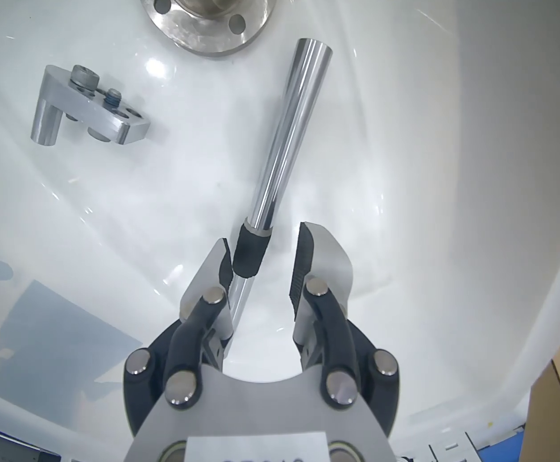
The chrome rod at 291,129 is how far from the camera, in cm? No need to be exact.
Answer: About 11 cm
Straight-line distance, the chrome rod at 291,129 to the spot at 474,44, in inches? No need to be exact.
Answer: About 4 in
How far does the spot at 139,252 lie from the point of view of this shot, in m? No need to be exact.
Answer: About 0.14 m
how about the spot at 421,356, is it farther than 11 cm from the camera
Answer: Yes
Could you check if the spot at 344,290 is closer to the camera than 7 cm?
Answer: No
